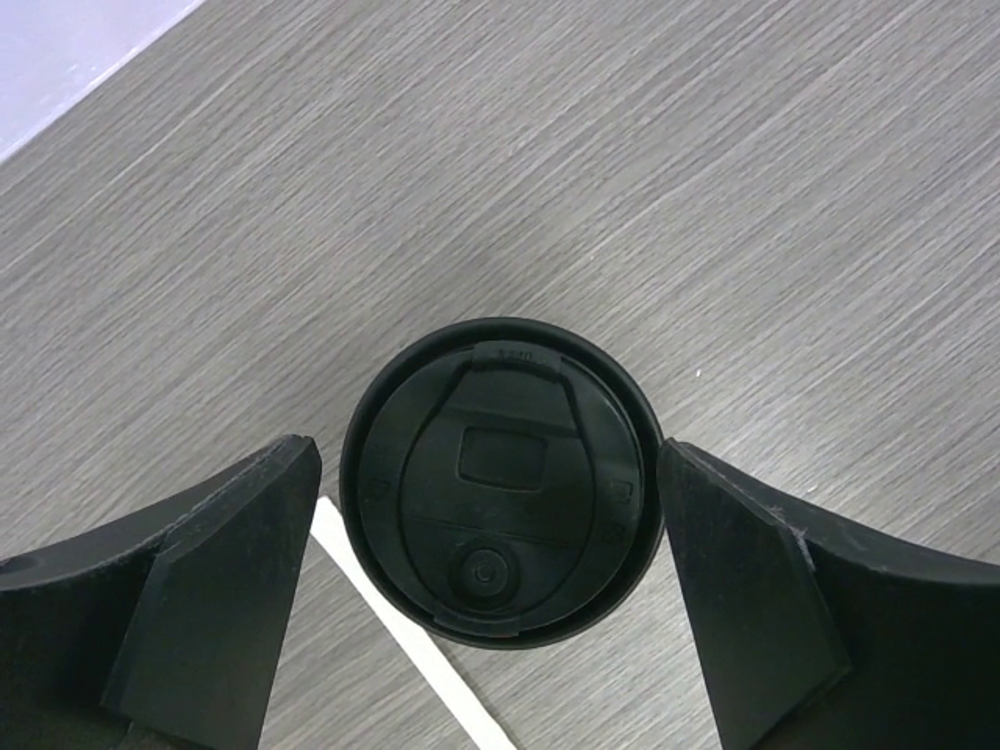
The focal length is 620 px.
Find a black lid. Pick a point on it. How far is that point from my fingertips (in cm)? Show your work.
Where the fingertips would meet: at (487, 453), depth ≈ 14.9 cm
Black lid: at (502, 503), depth ≈ 15.2 cm
Forward = object depth - fingertip depth = 15.2 - 14.9 = 0.3 cm
Right of the fingertips ≈ 0.4 cm
Down from the fingertips ≈ 1.3 cm
Distance = √(forward² + right² + down²) = √(0.3² + 0.4² + 1.3²) = 1.4 cm
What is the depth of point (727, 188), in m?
0.255
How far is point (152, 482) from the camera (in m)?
0.267
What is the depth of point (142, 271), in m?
0.273
